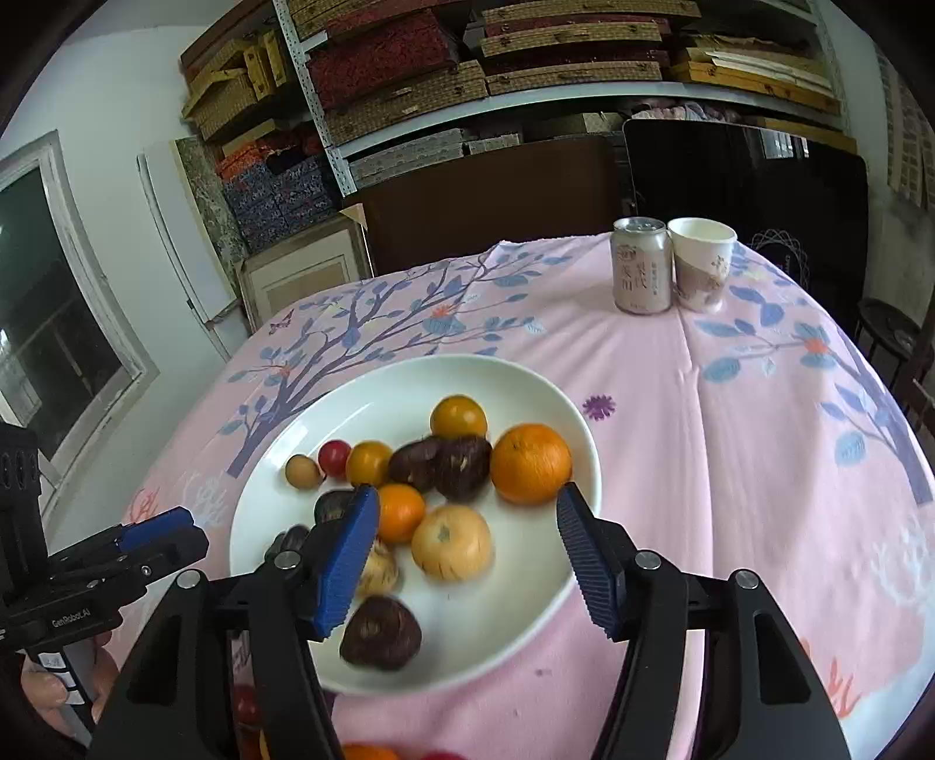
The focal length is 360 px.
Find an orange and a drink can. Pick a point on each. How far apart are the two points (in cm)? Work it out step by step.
Orange: at (530, 460), depth ≈ 18.9 cm
Drink can: at (641, 249), depth ≈ 29.0 cm
Gap across the image ≈ 21.5 cm
Depth gap = 29.0 - 18.9 = 10.1 cm
Distance = √(gap across the image² + depth gap²) = √(21.5² + 10.1²) = 23.8 cm
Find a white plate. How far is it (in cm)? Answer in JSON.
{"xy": [475, 624], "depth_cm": 15.9}
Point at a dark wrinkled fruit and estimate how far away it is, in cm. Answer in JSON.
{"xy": [381, 634], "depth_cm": 14.6}
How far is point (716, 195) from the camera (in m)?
0.731
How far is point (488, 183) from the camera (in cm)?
95.9
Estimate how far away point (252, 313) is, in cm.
129.7
